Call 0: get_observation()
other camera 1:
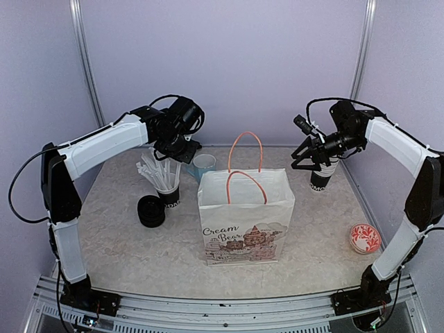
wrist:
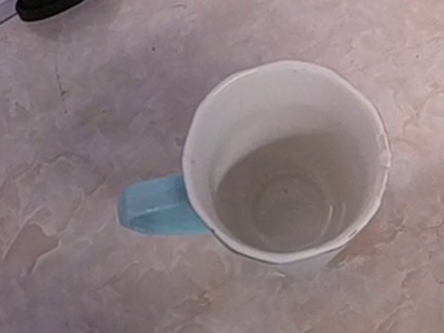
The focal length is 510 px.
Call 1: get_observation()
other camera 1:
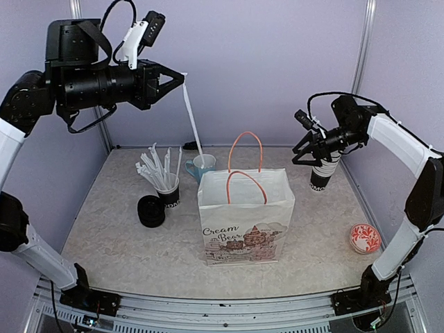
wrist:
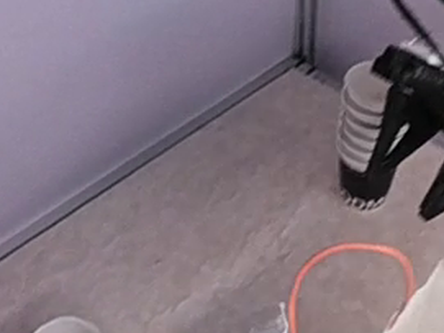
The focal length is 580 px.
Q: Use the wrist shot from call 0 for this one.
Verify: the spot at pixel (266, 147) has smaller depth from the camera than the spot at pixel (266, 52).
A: yes
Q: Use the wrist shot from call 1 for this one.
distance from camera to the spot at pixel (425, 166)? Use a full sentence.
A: The range from the camera to the spot at pixel (425, 166) is 83.0 cm.
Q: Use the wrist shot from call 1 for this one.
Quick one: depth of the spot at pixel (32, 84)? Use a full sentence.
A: The estimated depth of the spot at pixel (32, 84) from the camera is 69.9 cm.
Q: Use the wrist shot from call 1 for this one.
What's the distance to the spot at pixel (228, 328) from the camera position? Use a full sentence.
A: The spot at pixel (228, 328) has a depth from the camera of 66.7 cm.
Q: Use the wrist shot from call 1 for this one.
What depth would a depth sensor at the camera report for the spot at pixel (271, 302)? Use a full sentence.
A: The estimated depth of the spot at pixel (271, 302) from the camera is 69.0 cm.
